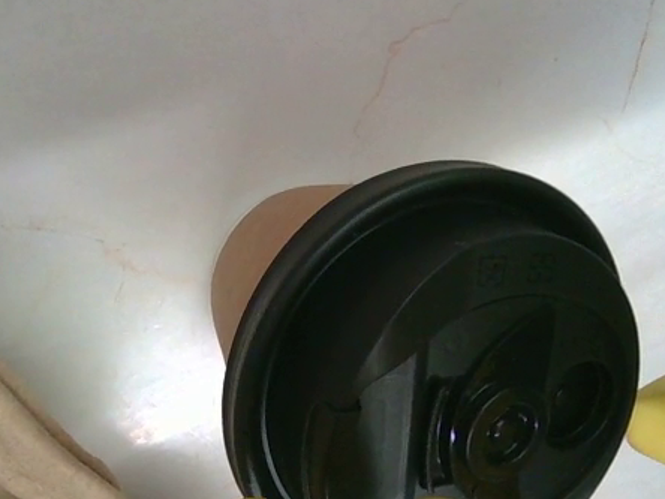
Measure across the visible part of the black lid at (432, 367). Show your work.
True size ~ 7.6 cm
Edges: (228, 453), (621, 288)
Size in pixels = sqrt((621 - 228)**2 + (453 - 288)**2) = 426 px
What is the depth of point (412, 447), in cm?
9.7
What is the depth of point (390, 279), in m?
0.09
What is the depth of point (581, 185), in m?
0.23
